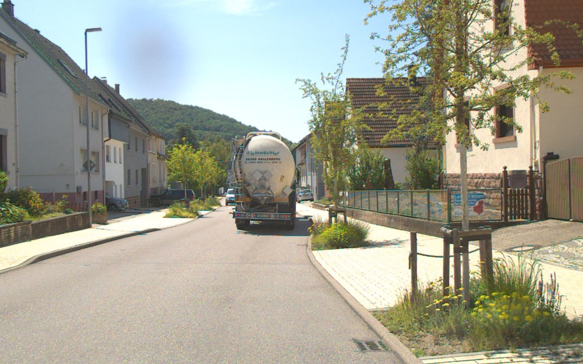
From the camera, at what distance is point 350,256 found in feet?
52.6

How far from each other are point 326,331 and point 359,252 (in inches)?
371

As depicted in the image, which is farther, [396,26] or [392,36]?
[396,26]

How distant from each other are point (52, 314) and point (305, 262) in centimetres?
797

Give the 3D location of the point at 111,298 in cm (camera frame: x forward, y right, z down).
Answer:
(981, -272, 168)

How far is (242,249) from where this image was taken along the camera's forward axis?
18.8 metres

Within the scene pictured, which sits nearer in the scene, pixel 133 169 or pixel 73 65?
pixel 73 65

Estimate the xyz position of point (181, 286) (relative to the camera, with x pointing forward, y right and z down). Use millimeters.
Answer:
(11232, -1893, 1717)

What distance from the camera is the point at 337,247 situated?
18.6 metres

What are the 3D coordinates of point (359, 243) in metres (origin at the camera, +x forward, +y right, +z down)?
(18.58, 1.92, 1.65)

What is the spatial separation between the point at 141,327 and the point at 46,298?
9.56ft

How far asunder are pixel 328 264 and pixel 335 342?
7.56 m

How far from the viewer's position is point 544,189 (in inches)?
721

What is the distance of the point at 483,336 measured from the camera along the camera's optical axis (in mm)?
6498

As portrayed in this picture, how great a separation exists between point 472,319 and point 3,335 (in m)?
5.16

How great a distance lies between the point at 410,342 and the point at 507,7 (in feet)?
11.4

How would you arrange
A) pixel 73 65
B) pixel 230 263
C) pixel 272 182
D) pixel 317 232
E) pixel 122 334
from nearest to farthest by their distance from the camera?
pixel 122 334
pixel 230 263
pixel 317 232
pixel 272 182
pixel 73 65

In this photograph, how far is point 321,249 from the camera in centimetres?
1836

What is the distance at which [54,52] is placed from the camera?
153 feet

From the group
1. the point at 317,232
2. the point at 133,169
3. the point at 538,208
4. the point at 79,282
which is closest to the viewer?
the point at 79,282

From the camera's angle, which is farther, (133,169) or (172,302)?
(133,169)

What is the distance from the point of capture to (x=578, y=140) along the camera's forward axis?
728 inches

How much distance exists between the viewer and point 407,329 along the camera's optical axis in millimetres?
7380
